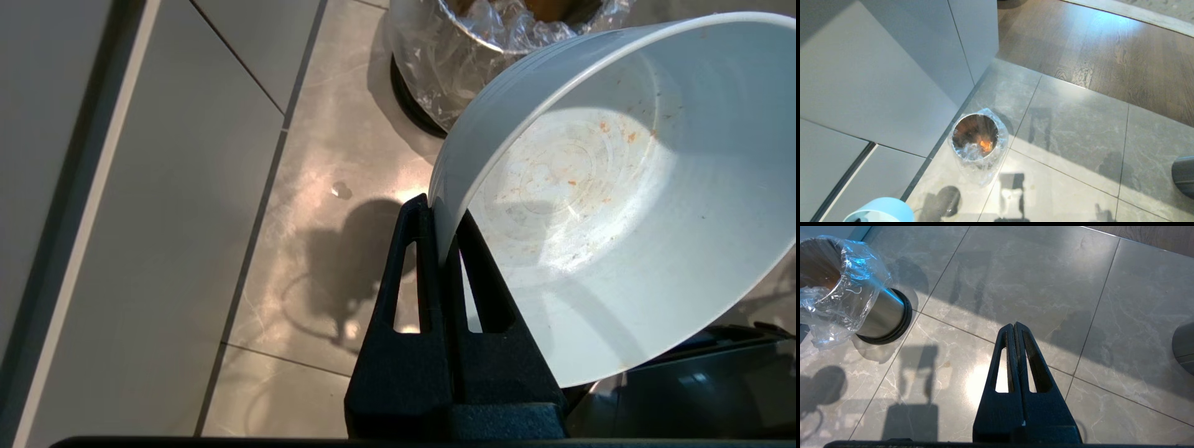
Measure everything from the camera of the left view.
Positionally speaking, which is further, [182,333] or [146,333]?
[182,333]

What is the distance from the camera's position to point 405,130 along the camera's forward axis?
25.61 inches

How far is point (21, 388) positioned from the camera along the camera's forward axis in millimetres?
221

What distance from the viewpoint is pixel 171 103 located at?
278 millimetres

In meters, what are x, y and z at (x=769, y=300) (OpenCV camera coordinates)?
(0.629, 0.115, 0.672)

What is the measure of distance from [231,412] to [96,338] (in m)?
0.429

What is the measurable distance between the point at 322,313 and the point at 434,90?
0.378 m

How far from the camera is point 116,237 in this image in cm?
25.7

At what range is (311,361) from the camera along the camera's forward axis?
25.18 inches

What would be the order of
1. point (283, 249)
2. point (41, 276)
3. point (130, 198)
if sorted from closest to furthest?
point (41, 276) < point (130, 198) < point (283, 249)

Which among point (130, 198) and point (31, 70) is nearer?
point (31, 70)

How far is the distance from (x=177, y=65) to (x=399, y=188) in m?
0.407

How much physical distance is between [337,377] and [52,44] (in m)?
0.566

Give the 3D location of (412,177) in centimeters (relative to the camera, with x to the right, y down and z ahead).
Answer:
(2.5, -8.6, 65.0)

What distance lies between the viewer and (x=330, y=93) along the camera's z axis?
2.121 feet

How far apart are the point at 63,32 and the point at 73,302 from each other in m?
0.146

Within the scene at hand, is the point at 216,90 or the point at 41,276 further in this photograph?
the point at 216,90

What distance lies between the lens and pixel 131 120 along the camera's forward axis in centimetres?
24.0

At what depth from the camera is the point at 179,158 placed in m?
0.308

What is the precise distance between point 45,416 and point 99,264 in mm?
92

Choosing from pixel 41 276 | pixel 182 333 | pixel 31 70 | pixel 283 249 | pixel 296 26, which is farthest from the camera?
pixel 283 249

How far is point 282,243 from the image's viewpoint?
63.7 cm

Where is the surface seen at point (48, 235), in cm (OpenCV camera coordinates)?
(-18.1, 0.2, 21.0)
